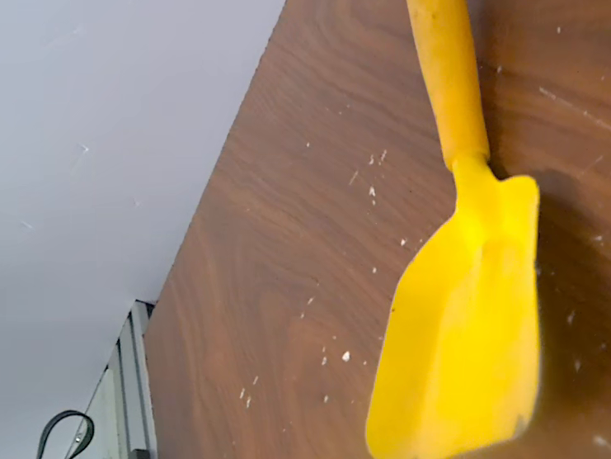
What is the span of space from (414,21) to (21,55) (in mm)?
425

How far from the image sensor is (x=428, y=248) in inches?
7.78

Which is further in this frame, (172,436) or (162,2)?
(162,2)

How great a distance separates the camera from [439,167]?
0.23 metres

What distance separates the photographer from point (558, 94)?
0.606ft

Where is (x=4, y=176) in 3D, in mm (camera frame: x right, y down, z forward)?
(-248, -41, 582)

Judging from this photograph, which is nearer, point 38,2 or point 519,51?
point 519,51

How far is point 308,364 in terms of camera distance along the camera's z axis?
27.6 centimetres

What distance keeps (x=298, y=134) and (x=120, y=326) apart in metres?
0.35

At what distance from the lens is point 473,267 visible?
179 mm

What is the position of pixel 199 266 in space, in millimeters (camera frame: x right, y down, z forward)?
(-77, 29, 486)

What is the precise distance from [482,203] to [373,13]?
205mm

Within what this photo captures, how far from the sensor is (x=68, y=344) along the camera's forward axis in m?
0.65

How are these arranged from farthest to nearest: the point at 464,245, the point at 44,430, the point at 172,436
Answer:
the point at 44,430 > the point at 172,436 > the point at 464,245

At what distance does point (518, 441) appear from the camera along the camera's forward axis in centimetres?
15.1

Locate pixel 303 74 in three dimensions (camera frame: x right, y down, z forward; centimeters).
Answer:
(0.4, -10.5, 42.8)

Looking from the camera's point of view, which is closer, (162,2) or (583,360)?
(583,360)

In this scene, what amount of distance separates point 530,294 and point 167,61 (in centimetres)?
48.6

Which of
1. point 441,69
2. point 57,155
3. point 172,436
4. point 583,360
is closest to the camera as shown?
point 583,360

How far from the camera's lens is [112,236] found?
0.61 meters

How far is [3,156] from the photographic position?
0.58 metres

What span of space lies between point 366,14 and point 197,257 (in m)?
0.24

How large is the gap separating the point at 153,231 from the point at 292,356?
1.177 feet
